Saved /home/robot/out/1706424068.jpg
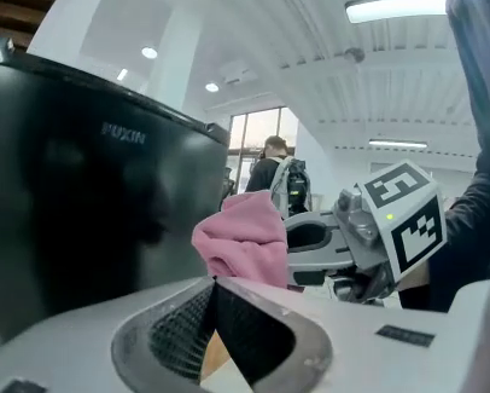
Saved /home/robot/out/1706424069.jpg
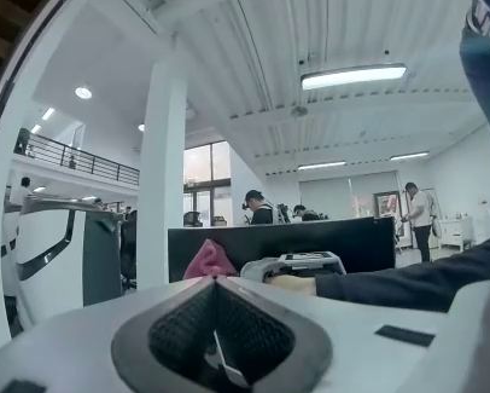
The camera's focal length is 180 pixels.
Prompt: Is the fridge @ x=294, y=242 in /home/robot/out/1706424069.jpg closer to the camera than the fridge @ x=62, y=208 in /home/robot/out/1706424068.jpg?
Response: no

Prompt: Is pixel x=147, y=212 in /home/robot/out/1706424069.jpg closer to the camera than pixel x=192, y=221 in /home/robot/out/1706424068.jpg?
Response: no

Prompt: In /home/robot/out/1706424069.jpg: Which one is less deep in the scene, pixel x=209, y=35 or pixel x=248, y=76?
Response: pixel x=209, y=35

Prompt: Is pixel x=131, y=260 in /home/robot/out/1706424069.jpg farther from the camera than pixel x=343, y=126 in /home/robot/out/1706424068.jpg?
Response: no

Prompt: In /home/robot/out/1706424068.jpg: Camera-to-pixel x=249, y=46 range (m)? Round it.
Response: 1.7

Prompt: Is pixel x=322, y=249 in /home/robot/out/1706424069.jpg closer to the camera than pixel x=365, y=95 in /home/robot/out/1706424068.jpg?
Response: yes

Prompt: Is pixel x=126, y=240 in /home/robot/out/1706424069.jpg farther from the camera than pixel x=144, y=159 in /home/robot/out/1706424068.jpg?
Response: yes

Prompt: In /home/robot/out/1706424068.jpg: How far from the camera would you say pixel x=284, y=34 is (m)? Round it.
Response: 1.7

